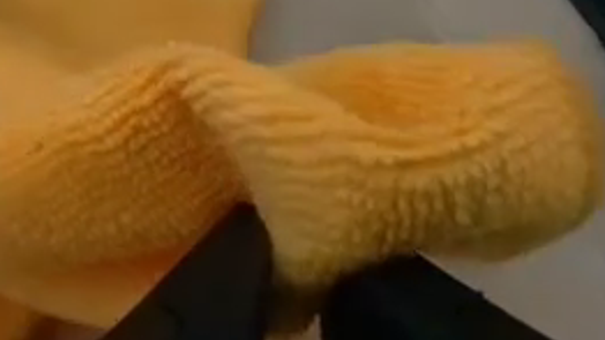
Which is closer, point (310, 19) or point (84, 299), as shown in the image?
point (84, 299)

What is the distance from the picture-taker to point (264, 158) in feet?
0.288

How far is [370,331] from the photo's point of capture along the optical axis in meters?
0.081

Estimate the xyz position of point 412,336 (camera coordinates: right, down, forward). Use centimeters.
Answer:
(1.0, 1.5, 7.0)

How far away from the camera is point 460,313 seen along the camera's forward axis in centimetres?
7.4

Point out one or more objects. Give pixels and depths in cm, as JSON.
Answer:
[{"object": "orange towel", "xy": [287, 250], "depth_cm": 9.0}]

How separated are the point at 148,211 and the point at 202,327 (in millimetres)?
40

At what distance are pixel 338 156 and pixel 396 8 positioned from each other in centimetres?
21.5

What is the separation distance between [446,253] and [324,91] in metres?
0.026

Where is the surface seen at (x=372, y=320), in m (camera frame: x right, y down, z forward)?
(0.007, 0.015, 0.080)

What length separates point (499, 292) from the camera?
21.8cm

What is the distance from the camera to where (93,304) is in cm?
12.1

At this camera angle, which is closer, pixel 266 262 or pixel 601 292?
pixel 266 262

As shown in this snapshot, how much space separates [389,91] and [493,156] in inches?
0.61

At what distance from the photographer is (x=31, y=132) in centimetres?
10.5

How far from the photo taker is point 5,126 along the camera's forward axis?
0.108 meters

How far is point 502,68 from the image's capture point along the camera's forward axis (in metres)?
0.097
